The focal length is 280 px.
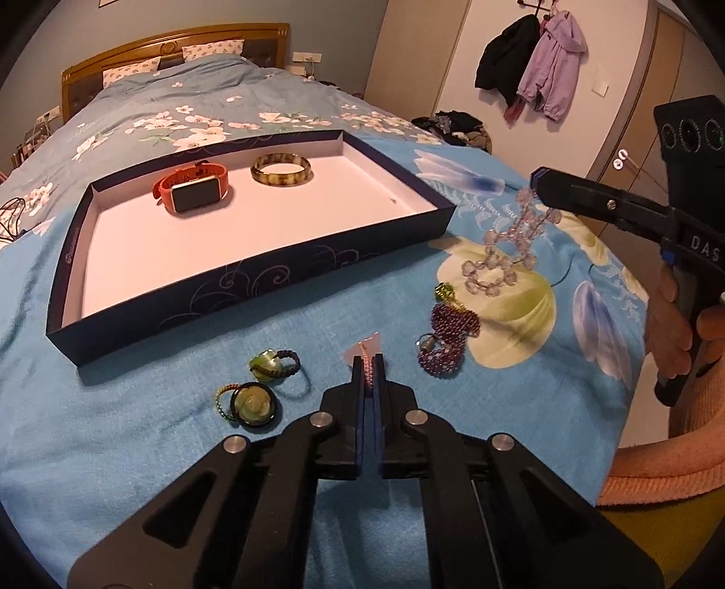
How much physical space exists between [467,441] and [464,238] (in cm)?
20.2

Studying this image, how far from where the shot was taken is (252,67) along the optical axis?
47.44 inches

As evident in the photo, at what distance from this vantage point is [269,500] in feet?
0.15

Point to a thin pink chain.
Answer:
(366, 369)

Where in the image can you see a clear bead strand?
(507,244)

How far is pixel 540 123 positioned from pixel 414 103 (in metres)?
1.05

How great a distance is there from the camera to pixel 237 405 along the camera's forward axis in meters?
0.10

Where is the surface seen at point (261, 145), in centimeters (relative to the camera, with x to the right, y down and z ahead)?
(-11.1, -15.6, 25.2)

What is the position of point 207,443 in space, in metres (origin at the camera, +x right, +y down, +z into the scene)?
(-0.070, 0.067, 0.095)

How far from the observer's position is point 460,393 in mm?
140

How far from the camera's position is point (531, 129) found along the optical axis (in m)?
1.20

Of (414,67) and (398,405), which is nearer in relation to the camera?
(398,405)

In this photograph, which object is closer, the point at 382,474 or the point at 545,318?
the point at 382,474

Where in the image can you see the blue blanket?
[136, 430]

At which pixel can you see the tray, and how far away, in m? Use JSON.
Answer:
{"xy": [253, 267], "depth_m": 0.135}

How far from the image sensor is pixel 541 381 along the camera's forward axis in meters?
0.15

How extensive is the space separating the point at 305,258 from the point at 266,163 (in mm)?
175

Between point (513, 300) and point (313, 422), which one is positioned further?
point (513, 300)

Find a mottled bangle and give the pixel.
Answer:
(282,169)

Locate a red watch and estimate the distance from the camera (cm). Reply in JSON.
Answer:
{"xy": [192, 190], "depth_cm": 17.9}

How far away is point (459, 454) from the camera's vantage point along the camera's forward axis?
0.06m

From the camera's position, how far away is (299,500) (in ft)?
0.16

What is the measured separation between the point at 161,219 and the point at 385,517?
0.824 feet
